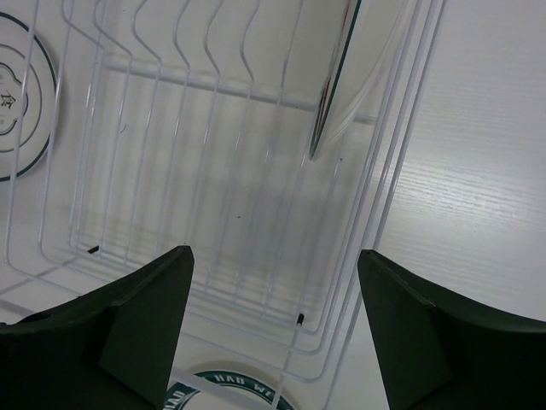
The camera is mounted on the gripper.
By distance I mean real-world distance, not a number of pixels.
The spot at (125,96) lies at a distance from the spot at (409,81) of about 10.7 inches.
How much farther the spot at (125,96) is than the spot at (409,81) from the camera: 2.4 inches.
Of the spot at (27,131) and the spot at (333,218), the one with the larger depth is the spot at (27,131).
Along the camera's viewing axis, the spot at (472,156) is 10.8 inches out.
